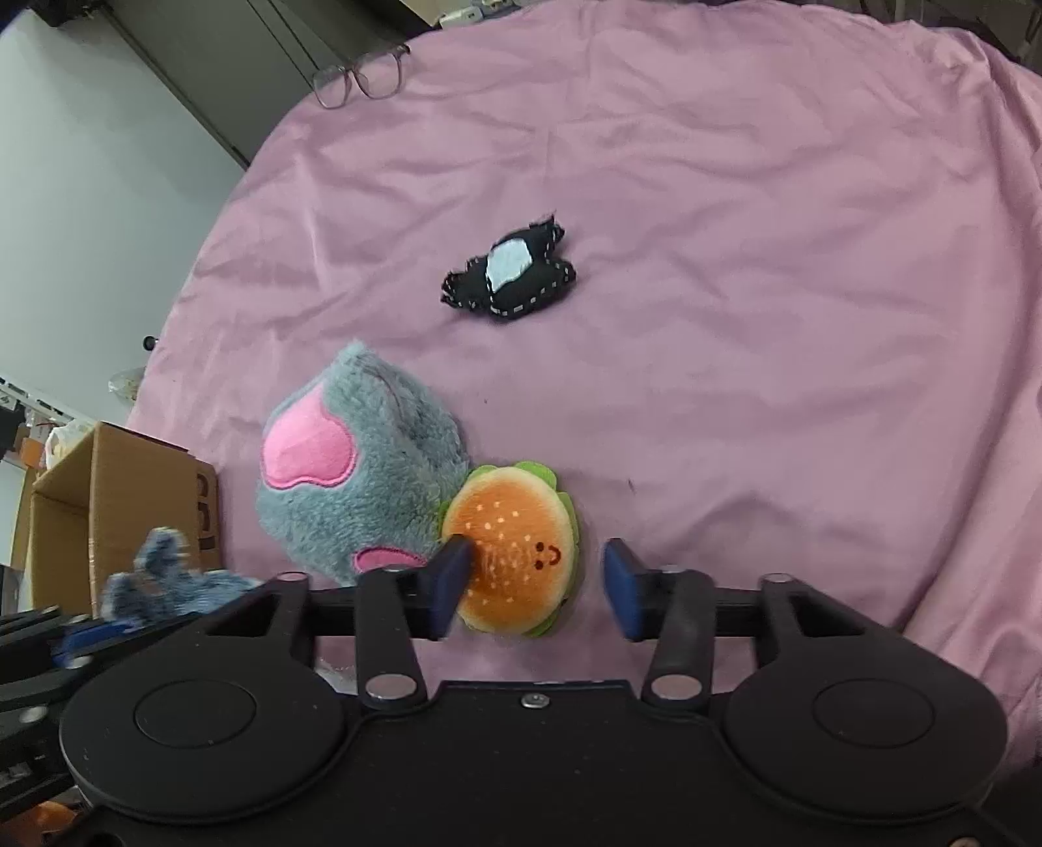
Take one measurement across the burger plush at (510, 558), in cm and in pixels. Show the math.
Real span ≈ 4.9 cm
Edges: (510, 466), (510, 634)
Span in pixels = 634 - 466 = 168 px
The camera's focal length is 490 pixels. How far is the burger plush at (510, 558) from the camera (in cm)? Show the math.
Depth = focal length × real span / span in pixels = 490 × 4.9 / 168 = 14.3 cm
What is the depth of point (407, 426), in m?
0.165
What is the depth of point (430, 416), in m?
0.187
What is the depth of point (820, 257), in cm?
18.2
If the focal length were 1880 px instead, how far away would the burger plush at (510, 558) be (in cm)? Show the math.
Depth = focal length × real span / span in pixels = 1880 × 4.9 / 168 = 54.8 cm
